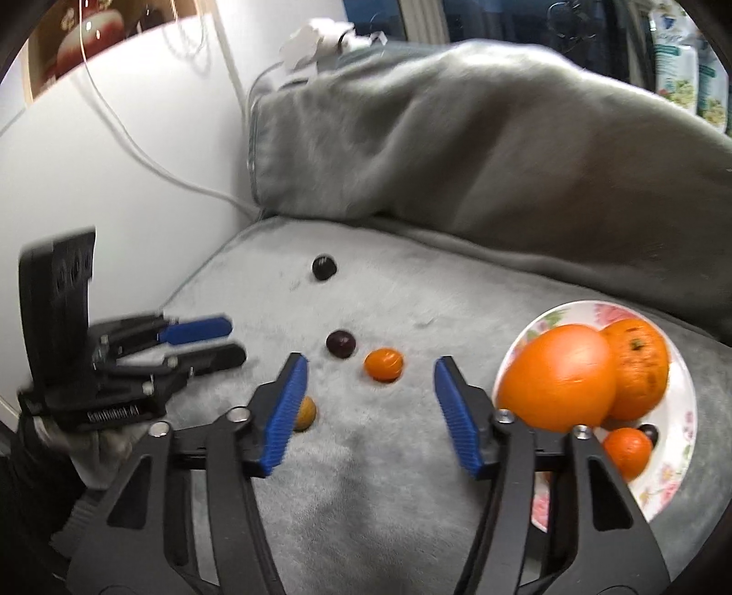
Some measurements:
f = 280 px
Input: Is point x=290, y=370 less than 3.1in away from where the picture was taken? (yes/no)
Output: No.
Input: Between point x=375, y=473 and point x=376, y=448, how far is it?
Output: 0.7in.
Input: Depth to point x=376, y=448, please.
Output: 6.6in.
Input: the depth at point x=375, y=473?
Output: 6.1in.
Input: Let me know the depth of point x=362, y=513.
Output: 5.3in.
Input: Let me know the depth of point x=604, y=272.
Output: 8.1in.
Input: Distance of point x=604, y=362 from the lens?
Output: 3.8in.
